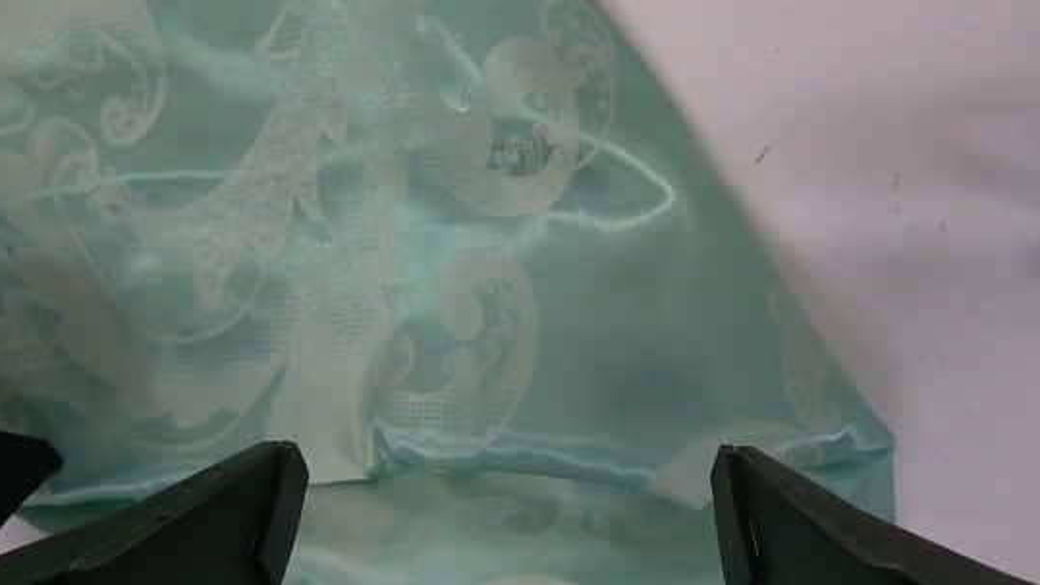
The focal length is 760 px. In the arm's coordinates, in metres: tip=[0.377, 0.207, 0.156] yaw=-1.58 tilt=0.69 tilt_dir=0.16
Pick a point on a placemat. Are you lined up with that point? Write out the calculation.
Placemat: at (286, 197)
Going straight down, the gripper lands at: (570, 351)
Offset right in the picture ≈ -0.106 m
Offset up in the picture ≈ 0.056 m
Picture right, in the arm's axes = (cos(yaw), sin(yaw)) = (cos(-1.58), sin(-1.58)) = (-0.009, -1.000)
Picture up, in the arm's axes = (-sin(yaw), cos(yaw)) = (1.000, -0.009)
Move = offset right · picture right + offset up · picture up = -0.106 · (-0.009, -1.000) + 0.056 · (1.000, -0.009) = (0.057, 0.105) m
New position = tip + move = (0.377, 0.207) + (0.057, 0.105) = (0.434, 0.312) m
Distance to move = √(0.057² + 0.105²) = 0.119 m
Lined up (within 0.02 m)? 0.119 ≥ 0.02, so no
